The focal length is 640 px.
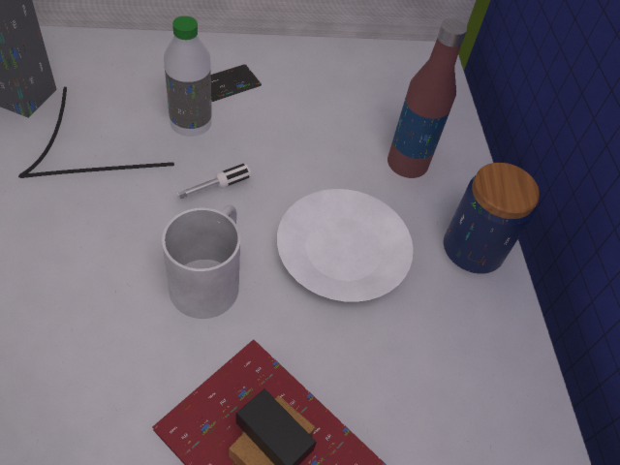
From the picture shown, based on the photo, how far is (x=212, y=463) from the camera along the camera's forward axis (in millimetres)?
638

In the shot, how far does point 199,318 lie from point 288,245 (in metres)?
0.142

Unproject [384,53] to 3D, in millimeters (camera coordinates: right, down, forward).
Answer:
(122, -294, 1060)

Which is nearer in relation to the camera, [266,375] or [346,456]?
[346,456]

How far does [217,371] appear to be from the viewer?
27.37 inches

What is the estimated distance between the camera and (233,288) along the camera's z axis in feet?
2.388

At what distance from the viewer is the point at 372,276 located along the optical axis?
0.792 meters

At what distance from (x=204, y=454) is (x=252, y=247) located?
26.3 centimetres

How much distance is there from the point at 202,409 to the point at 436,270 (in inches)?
13.26

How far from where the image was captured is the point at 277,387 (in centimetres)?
69.2

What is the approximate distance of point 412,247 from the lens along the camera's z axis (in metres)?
0.811

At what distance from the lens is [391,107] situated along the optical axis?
986 mm

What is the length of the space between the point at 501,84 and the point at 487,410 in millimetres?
538

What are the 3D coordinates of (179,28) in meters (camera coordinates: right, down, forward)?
(-0.158, -0.248, 0.783)

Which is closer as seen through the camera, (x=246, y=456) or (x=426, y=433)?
(x=246, y=456)

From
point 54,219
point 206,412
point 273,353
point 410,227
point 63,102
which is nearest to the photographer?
point 206,412

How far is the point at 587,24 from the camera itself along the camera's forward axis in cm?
77.6
